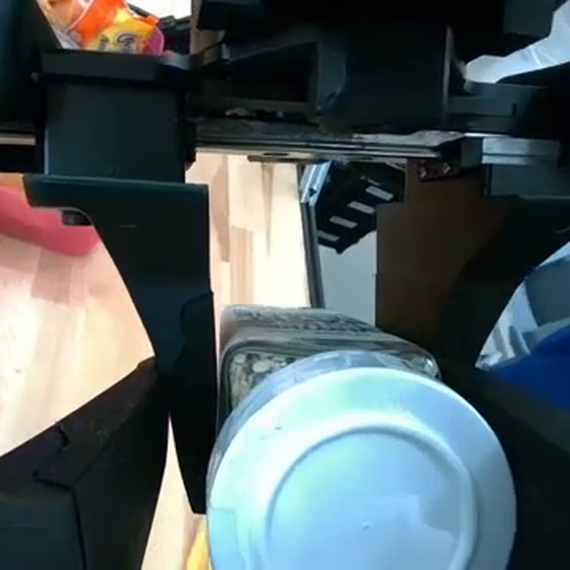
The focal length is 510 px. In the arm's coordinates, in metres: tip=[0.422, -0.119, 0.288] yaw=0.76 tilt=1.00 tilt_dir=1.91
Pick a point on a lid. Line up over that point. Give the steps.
Lid: pixel (361, 483)
Spot straight below the gripper: (298, 379)
Gap right in the image ≈ -0.012 m (as if seen from straight overhead; perspective puts the point's pixel right of the landing spot)
Gap up in the image ≈ -0.026 m
Image right, in the arm's axes = (cos(yaw), sin(yaw)) = (cos(0.76), sin(0.76)) = (0.725, 0.689)
Image up, in the arm's axes = (-sin(yaw), cos(yaw)) = (-0.689, 0.725)
Move = gap right · image right + gap up · image up = -0.012 · (0.725, 0.689) + (-0.026) · (-0.689, 0.725) = (0.009, -0.027) m
New position = tip + move = (0.422, -0.119) + (0.009, -0.027) = (0.431, -0.146) m
Distance to move = √(0.009² + (-0.027)²) = 0.028 m
Lined up before the move (within 0.02 m)? 0.028 ≥ 0.02, so no
